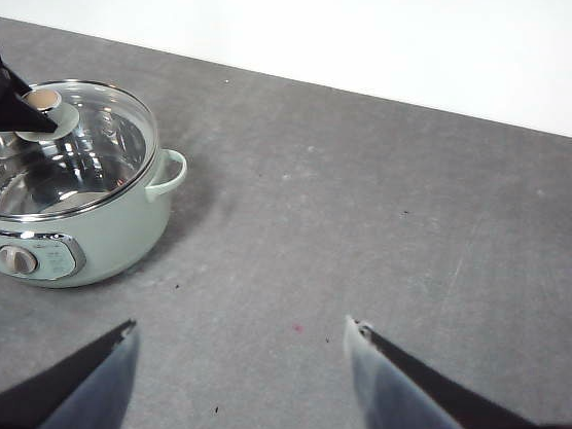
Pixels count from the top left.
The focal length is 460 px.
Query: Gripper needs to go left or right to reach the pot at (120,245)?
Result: left
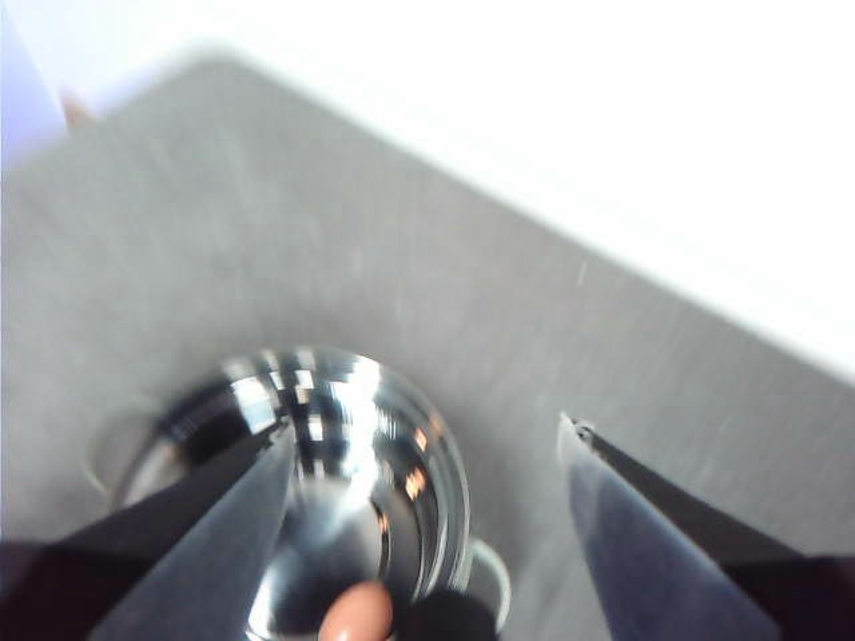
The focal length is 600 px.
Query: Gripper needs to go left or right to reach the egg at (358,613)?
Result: left
